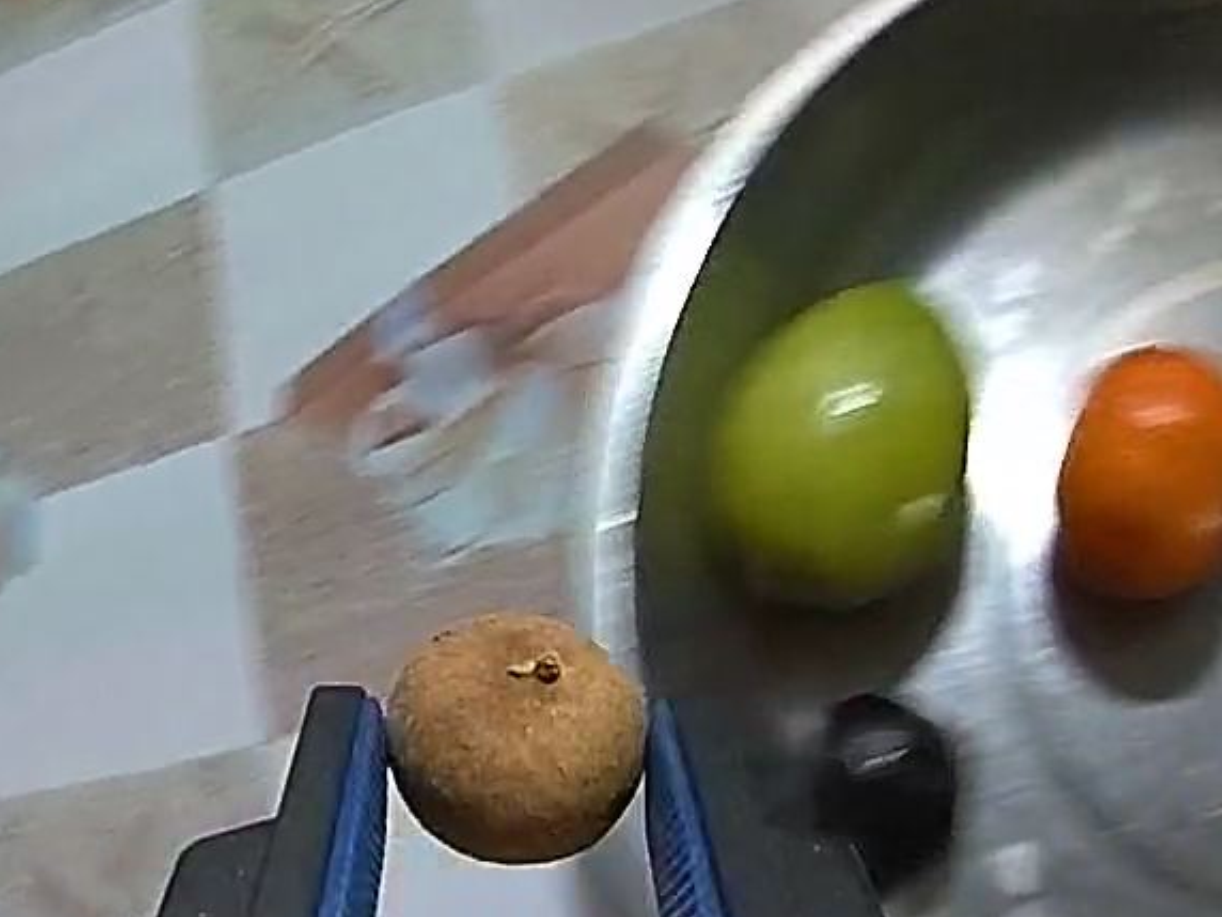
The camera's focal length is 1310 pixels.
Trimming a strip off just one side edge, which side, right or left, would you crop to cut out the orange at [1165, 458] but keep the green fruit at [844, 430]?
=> right
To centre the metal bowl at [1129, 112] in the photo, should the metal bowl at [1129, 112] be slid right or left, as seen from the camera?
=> left
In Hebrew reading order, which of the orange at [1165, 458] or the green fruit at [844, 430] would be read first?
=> the orange
